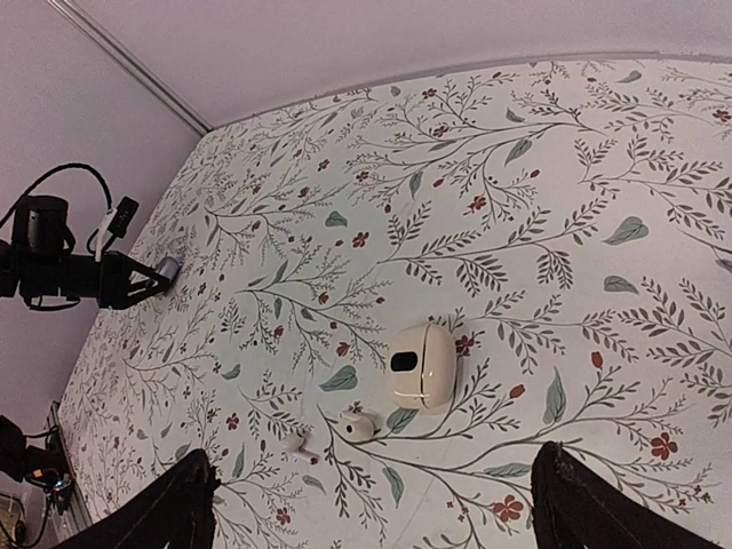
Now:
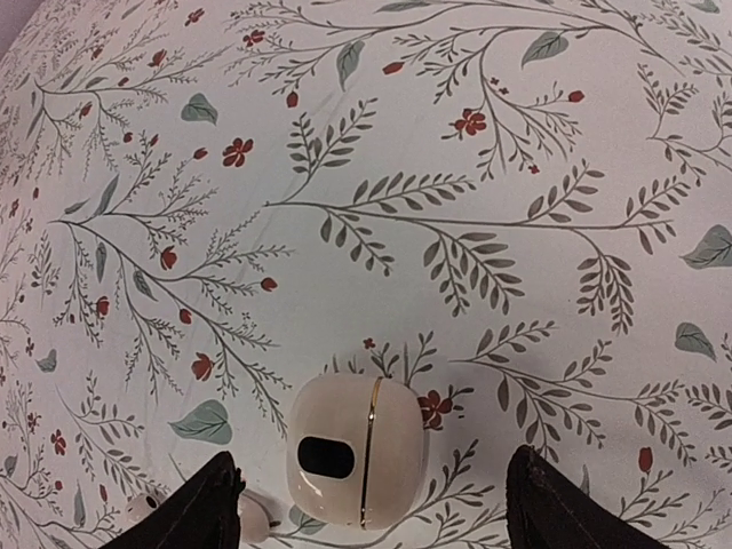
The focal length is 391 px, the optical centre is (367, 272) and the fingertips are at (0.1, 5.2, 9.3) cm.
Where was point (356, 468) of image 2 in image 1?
[418, 362]
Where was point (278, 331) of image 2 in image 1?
[385, 321]
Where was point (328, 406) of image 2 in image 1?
[406, 339]
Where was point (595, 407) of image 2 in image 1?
[555, 331]
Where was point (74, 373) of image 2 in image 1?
[254, 374]
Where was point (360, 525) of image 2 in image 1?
[422, 399]
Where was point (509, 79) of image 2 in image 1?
[498, 174]
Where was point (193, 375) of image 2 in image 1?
[337, 355]
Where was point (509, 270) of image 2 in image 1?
[499, 270]
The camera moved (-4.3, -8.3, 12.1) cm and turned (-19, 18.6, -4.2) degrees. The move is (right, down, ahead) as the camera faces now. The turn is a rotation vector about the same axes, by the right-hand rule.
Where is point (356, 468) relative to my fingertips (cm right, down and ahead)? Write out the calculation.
In image 1: (418, 362)
Lens distortion: noticeable, but triangulation still works here
Corrected for the turn = (418, 362) rotated by (19, -18.6, 4.2) degrees = (287, 229)
Shift in y = 229 − 468 = -239 px
Pixels from centre = 229 − 272 = -43 px
Depth = (focal length × move down − pixels from centre × move ahead) ÷ shift = (391 × (-8.3) − (-43) × 12.1) ÷ (-239) = (-3245.3 − (-520.3)) ÷ (-239) = -2725 ÷ (-239) = 11.4 cm
Right of the camera ≈ -0.3 cm
Down from the camera ≈ 6.3 cm
Offset = (right, down, depth) − fingertips = (-0.3, 6.3, 11.4) − (0.1, 5.2, 9.3) = (-0.4, 1.1, 2.1) cm
If I closed now, would that point be between the fingertips? no
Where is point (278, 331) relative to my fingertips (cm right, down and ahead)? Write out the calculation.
In image 1: (385, 321)
Lens distortion: small
Corrected for the turn = (385, 321) rotated by (19, -18.6, 4.2) degrees = (254, 184)
Shift in y = 184 − 331 = -147 px
Pixels from centre = 184 − 272 = -88 px
Depth = (focal length × move down − pixels from centre × move ahead) ÷ shift = (391 × (-8.3) − (-88) × 12.1) ÷ (-147) = (-3245.3 − (-1064.8)) ÷ (-147) = -2180.5 ÷ (-147) = 14.8 cm
Right of the camera = (x − centre x) × depth ÷ focal length = (278 − 367) × 14.8 ÷ 391 = -3.4 cm
Down from the camera = (y − centre y) × depth ÷ focal length = (331 − 272) × 14.8 ÷ 391 = 2.2 cm
Offset = (right, down, depth) − fingertips = (-3.4, 2.2, 14.8) − (0.1, 5.2, 9.3) = (-3.5, -3.0, 5.5) cm
If I closed now, would that point be between the fingertips? no
